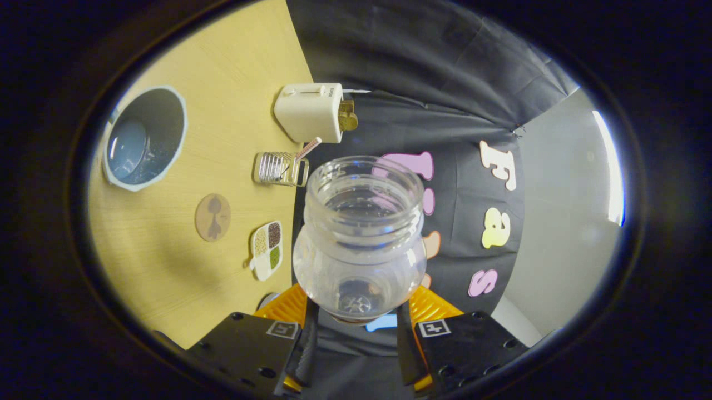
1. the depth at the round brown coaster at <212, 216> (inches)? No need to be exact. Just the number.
9
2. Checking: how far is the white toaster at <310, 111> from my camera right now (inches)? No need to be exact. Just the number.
14
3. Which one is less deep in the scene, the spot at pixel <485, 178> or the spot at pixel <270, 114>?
spot at pixel <270, 114>
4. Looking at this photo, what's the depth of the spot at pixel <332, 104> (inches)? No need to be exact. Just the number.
14
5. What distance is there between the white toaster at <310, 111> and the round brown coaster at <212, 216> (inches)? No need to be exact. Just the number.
13
